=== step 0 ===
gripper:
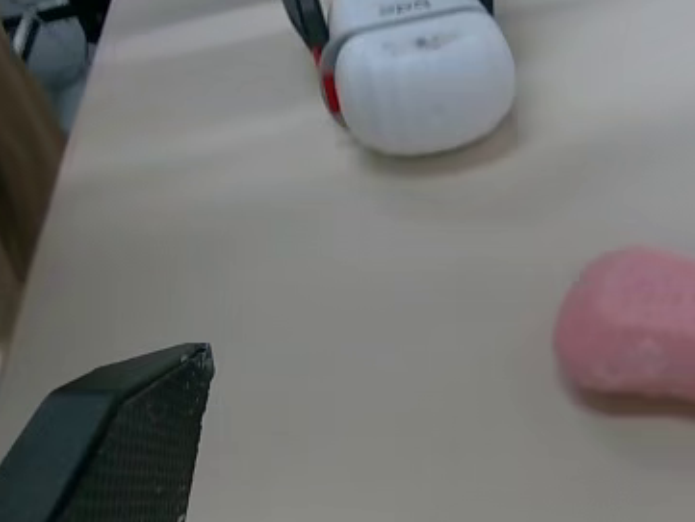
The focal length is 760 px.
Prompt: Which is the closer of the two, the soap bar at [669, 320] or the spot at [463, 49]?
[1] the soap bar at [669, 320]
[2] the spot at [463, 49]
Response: [1] the soap bar at [669, 320]

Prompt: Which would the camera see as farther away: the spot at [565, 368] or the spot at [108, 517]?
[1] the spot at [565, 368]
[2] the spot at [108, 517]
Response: [1] the spot at [565, 368]

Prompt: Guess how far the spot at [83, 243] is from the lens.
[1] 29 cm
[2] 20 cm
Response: [1] 29 cm

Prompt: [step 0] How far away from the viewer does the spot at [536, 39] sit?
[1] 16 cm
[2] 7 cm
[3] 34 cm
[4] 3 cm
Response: [3] 34 cm

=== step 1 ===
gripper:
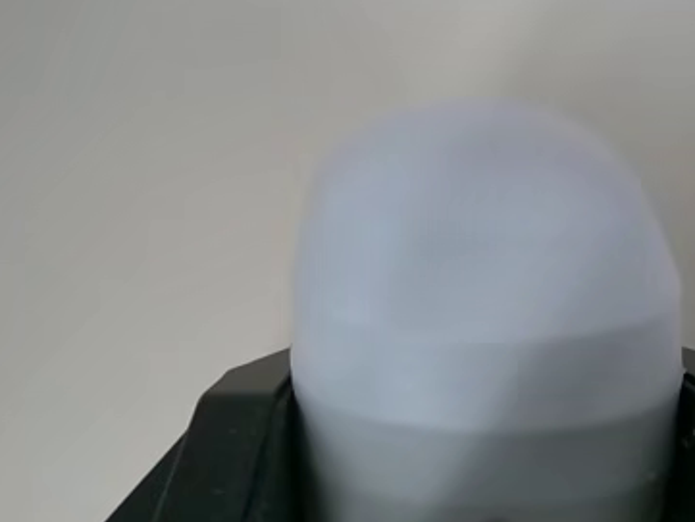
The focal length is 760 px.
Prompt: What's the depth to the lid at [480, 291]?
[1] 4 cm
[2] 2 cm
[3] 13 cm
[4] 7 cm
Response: [4] 7 cm

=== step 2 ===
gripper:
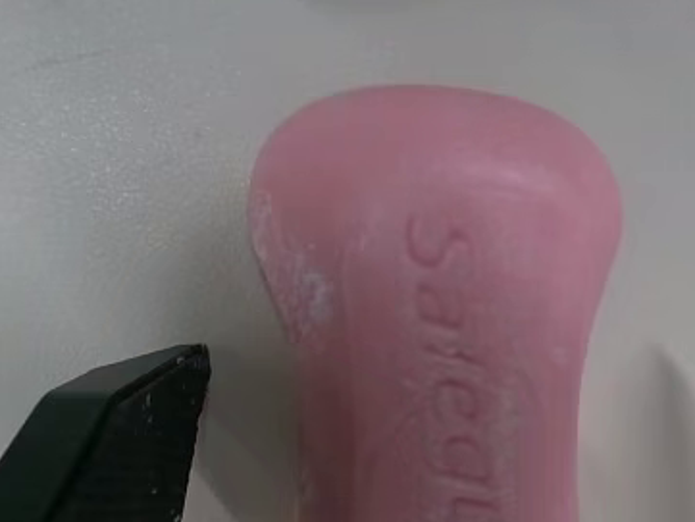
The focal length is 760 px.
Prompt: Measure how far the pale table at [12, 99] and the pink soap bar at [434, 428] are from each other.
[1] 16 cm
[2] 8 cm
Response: [2] 8 cm

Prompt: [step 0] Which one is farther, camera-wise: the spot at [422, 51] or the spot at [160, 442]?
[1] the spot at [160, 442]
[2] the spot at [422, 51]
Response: [2] the spot at [422, 51]

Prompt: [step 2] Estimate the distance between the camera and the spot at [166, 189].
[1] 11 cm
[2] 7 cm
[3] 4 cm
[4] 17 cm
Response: [1] 11 cm

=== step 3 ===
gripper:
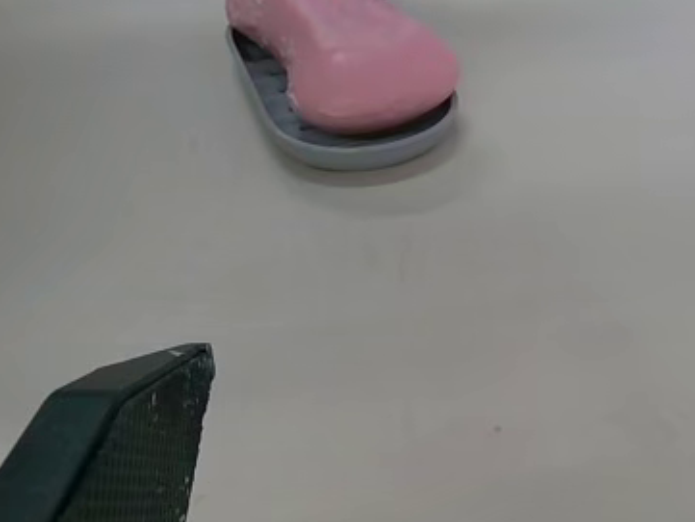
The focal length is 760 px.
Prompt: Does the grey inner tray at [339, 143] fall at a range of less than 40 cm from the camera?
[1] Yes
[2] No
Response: [1] Yes

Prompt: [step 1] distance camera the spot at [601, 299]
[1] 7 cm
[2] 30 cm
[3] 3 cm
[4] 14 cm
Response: [1] 7 cm

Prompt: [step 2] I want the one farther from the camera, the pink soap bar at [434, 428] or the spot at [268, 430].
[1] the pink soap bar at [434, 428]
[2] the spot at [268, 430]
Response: [2] the spot at [268, 430]

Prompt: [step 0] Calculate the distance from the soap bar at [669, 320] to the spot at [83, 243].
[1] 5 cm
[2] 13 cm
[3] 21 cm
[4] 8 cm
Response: [3] 21 cm

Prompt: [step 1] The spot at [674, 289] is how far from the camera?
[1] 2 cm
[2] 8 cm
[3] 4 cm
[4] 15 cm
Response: [2] 8 cm

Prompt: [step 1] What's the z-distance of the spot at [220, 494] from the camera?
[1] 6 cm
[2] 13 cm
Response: [1] 6 cm

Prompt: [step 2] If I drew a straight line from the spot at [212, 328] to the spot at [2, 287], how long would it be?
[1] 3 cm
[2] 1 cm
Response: [1] 3 cm

